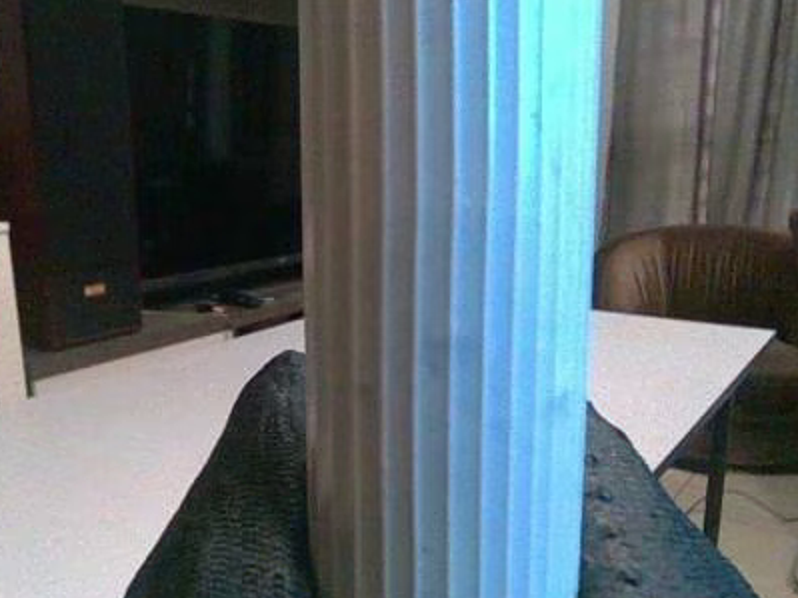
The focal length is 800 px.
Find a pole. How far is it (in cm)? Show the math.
Position in the image: (455, 337)
Edges: (307, 336), (587, 336)
Apparent span = 587 - 307 = 280 px
Real span ~ 2.2 cm
Depth = focal length * real span / apparent span = 800 * 2.2 / 280 = 6.3 cm
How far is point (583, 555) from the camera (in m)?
0.064
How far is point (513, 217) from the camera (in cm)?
5.8
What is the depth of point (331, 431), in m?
0.062
